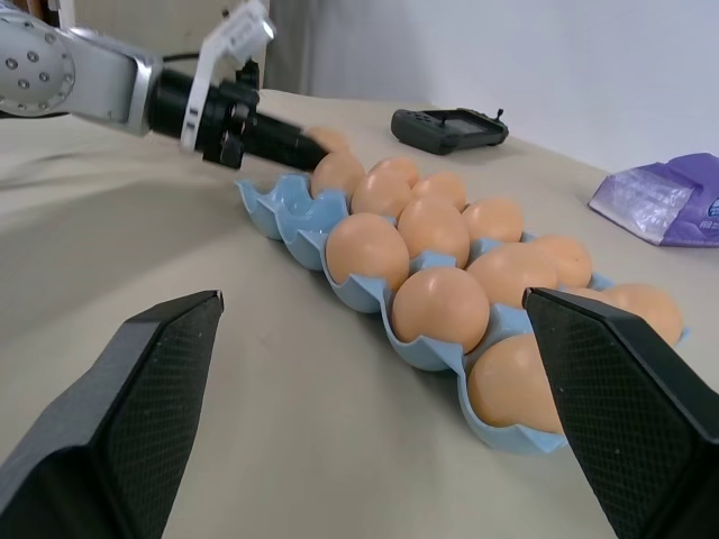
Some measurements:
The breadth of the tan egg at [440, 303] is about 4.4 cm.
